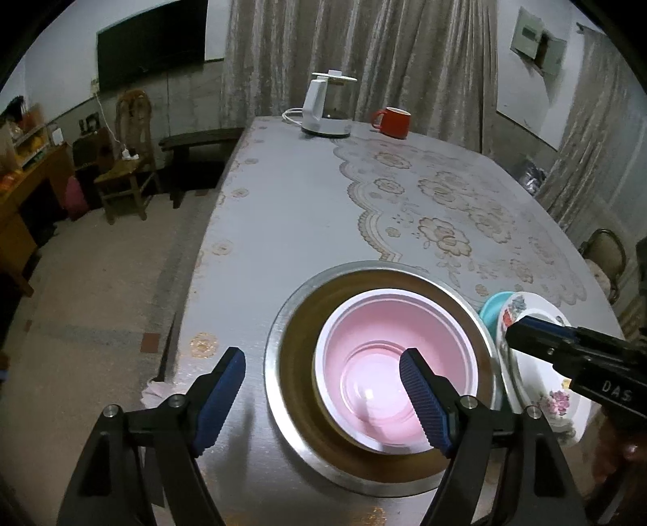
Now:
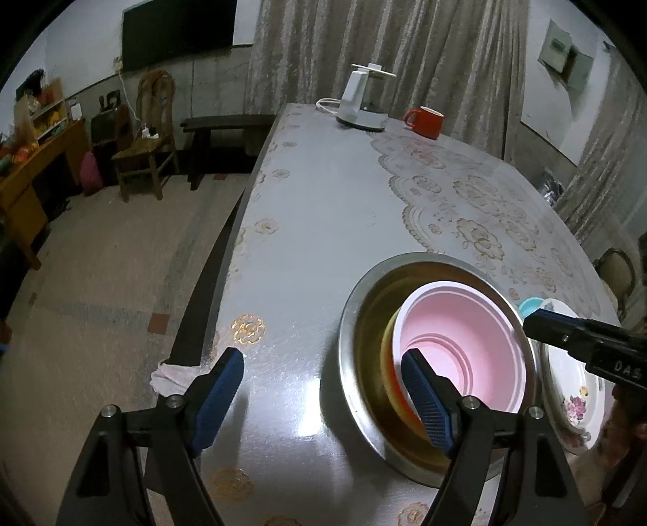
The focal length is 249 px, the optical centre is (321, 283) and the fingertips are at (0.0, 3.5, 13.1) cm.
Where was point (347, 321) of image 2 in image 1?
[274, 338]
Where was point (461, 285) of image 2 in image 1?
[400, 290]
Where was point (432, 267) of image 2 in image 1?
[372, 275]
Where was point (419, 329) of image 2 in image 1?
[363, 338]
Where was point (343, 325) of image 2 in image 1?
[270, 342]
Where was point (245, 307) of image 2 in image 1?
[202, 326]
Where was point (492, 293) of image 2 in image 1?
[442, 294]
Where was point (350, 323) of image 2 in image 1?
[277, 340]
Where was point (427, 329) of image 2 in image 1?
[371, 337]
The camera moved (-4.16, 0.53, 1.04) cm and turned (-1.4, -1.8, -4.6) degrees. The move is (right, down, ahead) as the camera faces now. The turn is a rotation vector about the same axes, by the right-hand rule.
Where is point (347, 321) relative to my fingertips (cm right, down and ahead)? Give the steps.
Same point in image 1: (274, 338)
Lens distortion: small
Without the rotation = (274, 338) rotated by (1.4, 1.8, 4.6) degrees = (278, 328)
Parallax in x = 278 − 347 = -69 px
Pixels from centre = 278 − 321 = -43 px
Depth = (focal length × move right − pixels from centre × move ahead) / parallax = (249 × (-4.16) − (-43) × 1.04) / (-69) = (-1035.84 − (-44.72)) / (-69) = -991.12 / (-69) = 14.4 cm
Right of the camera = (x − centre x) × depth / focal length = (347 − 321) × 14.4 / 249 = 1.5 cm
Down from the camera = (y − centre y) × depth / focal length = (321 − 283) × 14.4 / 249 = 2.2 cm
From the fingertips = (right, down, depth) − fingertips = (1.5, 2.2, 14.4) − (0.0, 3.5, 13.1) = (1.5, -1.3, 1.3) cm
Between the fingers? no
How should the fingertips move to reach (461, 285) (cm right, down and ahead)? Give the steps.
Same point in image 1: (400, 290)
Lens distortion: too large to triangulate
Depth by eye ≈ 16.9 cm
Right of the camera ≈ 10.7 cm
Down from the camera ≈ 0.1 cm
From the fingertips = (right, down, depth) − fingertips = (10.7, 0.1, 16.9) − (0.0, 3.5, 13.1) = (10.7, -3.4, 3.8) cm
Between the fingers? no
